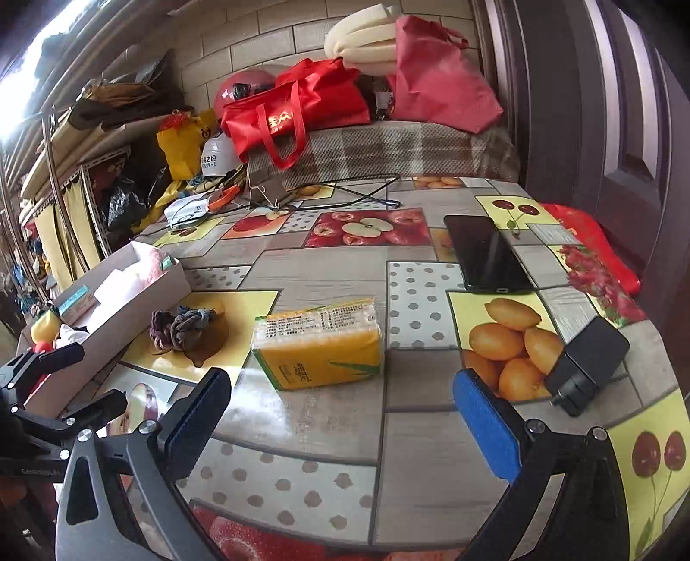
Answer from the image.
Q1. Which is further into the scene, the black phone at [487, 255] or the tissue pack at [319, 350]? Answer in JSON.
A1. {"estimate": "black phone"}

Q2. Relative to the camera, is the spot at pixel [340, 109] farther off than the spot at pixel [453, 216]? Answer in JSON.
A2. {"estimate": true}

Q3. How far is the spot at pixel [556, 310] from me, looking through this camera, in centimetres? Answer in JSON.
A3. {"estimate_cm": 18.9}

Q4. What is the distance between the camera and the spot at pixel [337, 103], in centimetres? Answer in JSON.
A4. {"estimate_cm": 54.2}

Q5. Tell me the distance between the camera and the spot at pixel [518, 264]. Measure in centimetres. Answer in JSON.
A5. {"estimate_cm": 24.1}

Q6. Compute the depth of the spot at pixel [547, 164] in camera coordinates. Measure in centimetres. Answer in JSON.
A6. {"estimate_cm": 47.5}

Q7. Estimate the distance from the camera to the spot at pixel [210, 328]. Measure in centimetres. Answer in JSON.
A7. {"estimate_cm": 23.0}

